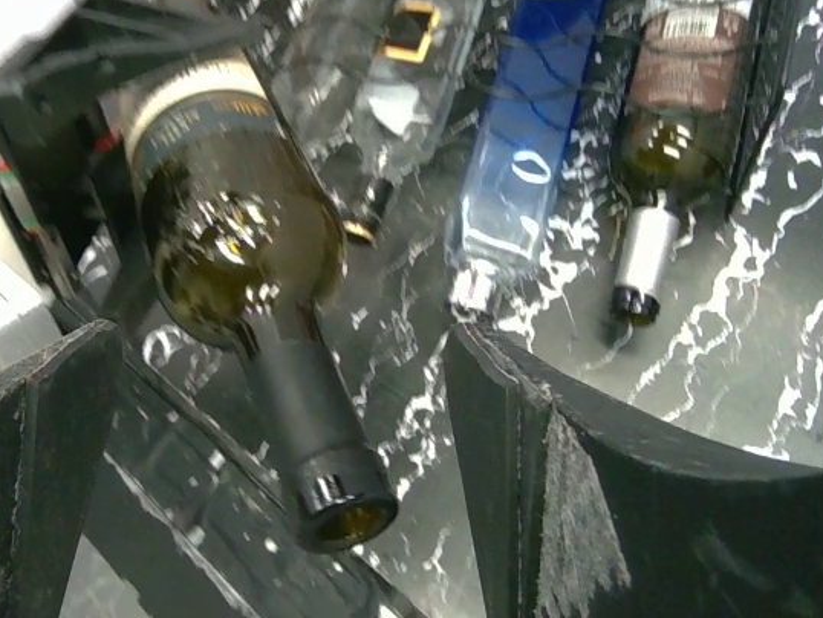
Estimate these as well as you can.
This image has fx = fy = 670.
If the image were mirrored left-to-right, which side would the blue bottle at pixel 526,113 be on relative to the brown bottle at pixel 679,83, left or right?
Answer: Right.
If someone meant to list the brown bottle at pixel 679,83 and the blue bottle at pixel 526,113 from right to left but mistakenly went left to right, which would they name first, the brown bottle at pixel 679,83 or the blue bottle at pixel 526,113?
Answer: The blue bottle.
